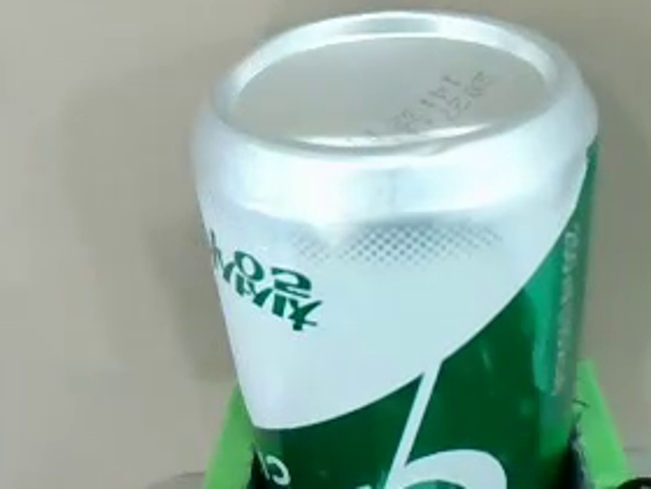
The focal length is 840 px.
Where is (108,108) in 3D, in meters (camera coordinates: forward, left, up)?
(0.146, 0.039, 0.024)

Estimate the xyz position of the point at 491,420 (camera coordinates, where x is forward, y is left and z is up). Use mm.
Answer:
(105, -21, -23)

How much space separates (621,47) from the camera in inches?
5.04

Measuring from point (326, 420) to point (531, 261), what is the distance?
3.3 cm

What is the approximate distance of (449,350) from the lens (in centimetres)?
9.7

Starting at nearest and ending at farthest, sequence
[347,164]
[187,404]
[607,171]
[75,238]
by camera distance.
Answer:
[347,164] → [607,171] → [75,238] → [187,404]

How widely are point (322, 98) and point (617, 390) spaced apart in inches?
4.12

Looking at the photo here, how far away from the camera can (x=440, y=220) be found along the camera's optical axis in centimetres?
8.8

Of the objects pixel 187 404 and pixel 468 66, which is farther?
pixel 187 404

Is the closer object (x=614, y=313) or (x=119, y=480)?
(x=614, y=313)

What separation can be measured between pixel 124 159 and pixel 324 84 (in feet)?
0.20

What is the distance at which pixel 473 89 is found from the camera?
0.10 meters

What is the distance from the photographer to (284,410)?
10.9cm

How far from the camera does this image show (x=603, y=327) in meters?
0.16

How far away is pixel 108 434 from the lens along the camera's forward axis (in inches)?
7.64

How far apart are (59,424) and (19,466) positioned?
0.03 meters

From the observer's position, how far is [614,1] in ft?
0.41

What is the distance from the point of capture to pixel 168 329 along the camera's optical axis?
173 millimetres

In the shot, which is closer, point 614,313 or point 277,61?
point 277,61

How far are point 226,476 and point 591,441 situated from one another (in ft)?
0.18

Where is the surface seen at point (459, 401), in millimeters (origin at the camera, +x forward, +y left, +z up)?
(101, -16, -20)

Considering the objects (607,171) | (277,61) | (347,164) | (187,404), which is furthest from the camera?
(187,404)

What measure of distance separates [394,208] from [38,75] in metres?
0.09
